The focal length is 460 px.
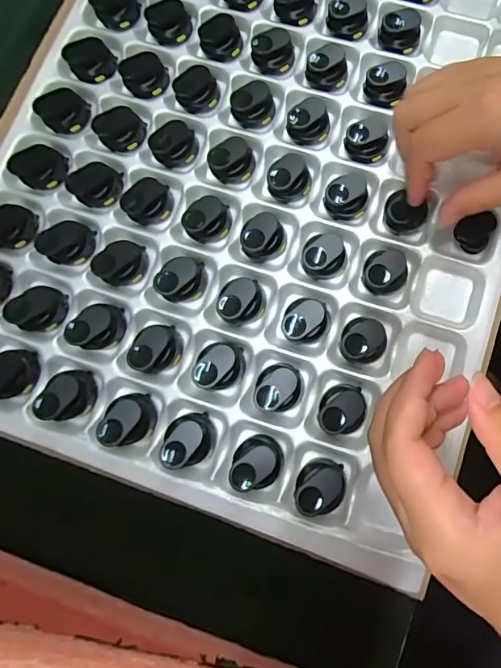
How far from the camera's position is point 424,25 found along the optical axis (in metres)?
0.29

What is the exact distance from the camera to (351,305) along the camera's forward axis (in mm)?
292

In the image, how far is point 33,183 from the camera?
0.35 m

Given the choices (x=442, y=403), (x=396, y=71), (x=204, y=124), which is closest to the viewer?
(x=442, y=403)

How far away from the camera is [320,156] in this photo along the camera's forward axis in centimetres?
29.8

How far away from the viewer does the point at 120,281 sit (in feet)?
1.09

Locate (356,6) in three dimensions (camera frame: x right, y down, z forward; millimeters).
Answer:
(75, -238, 289)

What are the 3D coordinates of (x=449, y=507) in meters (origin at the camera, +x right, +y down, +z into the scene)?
(0.077, 0.064, 0.173)

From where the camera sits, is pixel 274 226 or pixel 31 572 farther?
pixel 31 572

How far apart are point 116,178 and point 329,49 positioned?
0.573 ft

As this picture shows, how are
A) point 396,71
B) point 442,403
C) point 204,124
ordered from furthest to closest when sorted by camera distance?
point 204,124 > point 396,71 > point 442,403

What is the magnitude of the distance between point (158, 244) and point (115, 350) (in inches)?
2.93

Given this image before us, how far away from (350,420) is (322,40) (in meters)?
0.27

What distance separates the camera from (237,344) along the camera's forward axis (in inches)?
12.38

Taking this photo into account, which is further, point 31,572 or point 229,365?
point 31,572

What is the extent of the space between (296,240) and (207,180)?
75mm

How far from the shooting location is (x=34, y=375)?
0.34m

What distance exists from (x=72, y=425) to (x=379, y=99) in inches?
11.61

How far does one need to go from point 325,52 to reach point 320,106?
0.04m

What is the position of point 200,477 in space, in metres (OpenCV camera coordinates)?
(-0.024, 0.082, 0.311)

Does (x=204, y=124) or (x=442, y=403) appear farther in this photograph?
(x=204, y=124)

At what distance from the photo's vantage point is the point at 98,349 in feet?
1.10

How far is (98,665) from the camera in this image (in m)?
0.15
